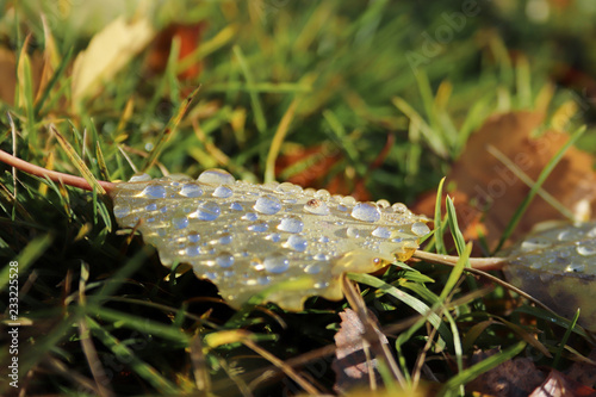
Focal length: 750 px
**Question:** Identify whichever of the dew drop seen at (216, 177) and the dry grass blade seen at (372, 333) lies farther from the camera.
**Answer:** dew drop

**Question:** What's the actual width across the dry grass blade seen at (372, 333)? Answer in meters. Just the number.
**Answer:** 0.002

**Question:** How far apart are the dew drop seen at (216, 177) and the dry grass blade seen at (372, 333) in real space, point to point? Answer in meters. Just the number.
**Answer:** 0.037

